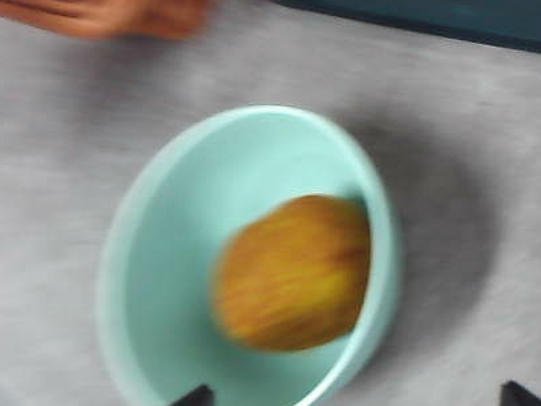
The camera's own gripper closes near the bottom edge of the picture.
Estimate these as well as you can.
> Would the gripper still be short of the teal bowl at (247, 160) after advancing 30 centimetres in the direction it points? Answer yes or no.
No
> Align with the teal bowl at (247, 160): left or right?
The teal bowl at (247, 160)? left.
